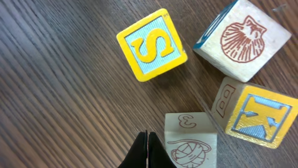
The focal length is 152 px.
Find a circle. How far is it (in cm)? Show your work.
Location: (190, 155)
Edge pixels: (171, 153), (205, 153)
Apparent size = 205 − 171 = 34 px
True size ≈ 2.0 cm
Depth = focal length × true size / apparent size = 152 × 2.0 / 34 = 8.9 cm
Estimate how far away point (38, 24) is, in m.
0.118
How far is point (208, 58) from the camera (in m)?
0.087
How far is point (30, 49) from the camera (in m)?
0.124
